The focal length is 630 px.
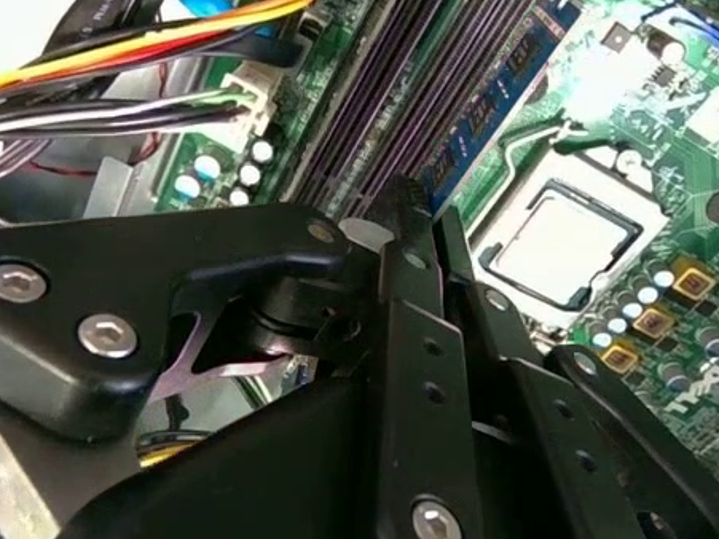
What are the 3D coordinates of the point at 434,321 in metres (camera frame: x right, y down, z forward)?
(0.012, 0.009, 0.105)

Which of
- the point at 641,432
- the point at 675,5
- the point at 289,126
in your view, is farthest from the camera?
the point at 289,126

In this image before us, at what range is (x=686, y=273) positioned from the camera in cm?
19.7

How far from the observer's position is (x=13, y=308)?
7.1 cm

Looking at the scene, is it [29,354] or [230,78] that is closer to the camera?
[29,354]

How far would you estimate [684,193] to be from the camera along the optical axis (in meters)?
0.190

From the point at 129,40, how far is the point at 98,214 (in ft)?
0.336

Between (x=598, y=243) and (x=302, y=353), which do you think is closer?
(x=302, y=353)

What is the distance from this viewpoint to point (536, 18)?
0.150 m

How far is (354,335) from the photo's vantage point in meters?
0.115

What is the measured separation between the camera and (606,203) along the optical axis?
7.43 inches

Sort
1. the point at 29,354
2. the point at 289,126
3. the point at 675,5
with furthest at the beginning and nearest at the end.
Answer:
the point at 289,126 > the point at 675,5 > the point at 29,354

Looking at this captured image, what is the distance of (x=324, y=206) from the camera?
7.73 inches

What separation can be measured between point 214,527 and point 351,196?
5.53 inches

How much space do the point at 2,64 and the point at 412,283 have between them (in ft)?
0.539

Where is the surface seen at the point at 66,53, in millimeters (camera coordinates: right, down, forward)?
(-60, -44, 129)

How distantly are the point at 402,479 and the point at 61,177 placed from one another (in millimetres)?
192

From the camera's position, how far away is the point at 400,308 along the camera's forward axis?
10.3 centimetres

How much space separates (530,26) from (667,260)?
9.6 cm

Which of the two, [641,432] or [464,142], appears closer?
[641,432]

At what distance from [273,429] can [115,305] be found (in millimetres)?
25

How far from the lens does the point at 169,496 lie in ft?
0.207

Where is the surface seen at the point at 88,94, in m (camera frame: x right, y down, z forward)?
(-0.060, -0.038, 0.139)
